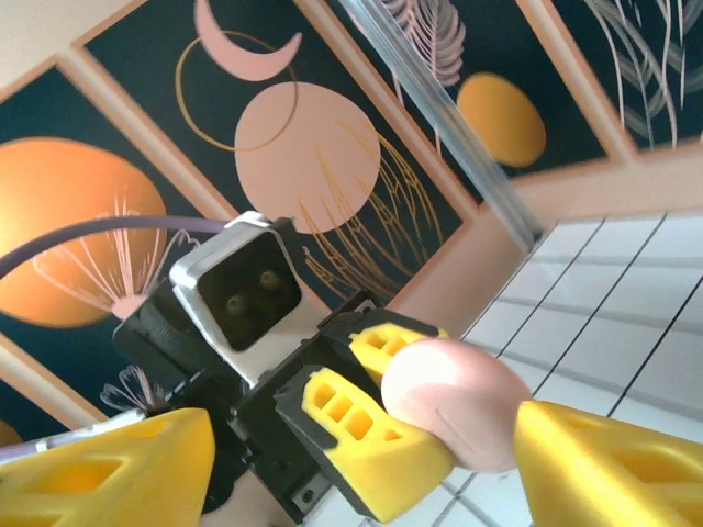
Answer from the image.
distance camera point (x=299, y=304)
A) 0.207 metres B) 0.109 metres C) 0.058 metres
A
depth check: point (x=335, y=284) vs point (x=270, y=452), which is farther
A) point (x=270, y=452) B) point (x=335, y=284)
B
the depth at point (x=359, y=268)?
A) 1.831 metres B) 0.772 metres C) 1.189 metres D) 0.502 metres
B
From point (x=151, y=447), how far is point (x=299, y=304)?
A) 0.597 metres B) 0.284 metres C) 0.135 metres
C
